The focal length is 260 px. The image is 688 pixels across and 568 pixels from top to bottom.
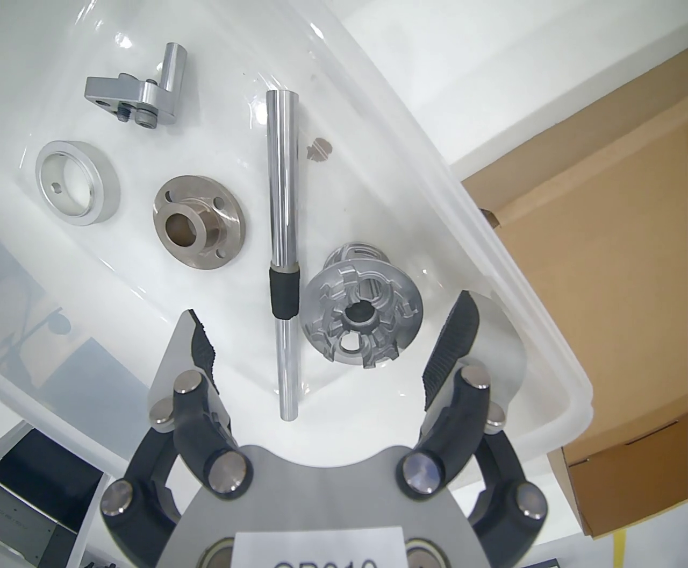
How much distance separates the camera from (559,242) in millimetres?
163

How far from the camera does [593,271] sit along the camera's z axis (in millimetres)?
170

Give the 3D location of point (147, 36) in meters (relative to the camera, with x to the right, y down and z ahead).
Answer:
(-0.105, -0.136, 0.129)

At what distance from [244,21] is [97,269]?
0.196 meters

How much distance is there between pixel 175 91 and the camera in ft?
0.433

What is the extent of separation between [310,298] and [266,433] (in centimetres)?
20.4

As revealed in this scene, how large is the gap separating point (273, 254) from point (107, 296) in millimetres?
149

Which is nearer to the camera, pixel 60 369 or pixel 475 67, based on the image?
pixel 475 67

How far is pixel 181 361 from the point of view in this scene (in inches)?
3.57

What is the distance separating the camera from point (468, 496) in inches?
10.70

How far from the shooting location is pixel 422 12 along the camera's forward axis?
116 mm

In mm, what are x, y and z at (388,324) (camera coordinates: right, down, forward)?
(23, 20, 117)

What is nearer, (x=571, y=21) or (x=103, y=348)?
(x=571, y=21)

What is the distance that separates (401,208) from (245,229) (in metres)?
0.103

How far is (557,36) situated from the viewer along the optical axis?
0.378ft

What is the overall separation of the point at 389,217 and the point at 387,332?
79 millimetres

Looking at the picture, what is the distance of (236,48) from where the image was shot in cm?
13.1

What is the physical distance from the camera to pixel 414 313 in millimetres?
117

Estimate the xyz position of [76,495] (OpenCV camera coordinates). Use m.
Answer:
(-0.532, 0.438, 0.474)

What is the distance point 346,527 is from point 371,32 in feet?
0.609

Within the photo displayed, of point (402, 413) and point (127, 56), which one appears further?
point (402, 413)
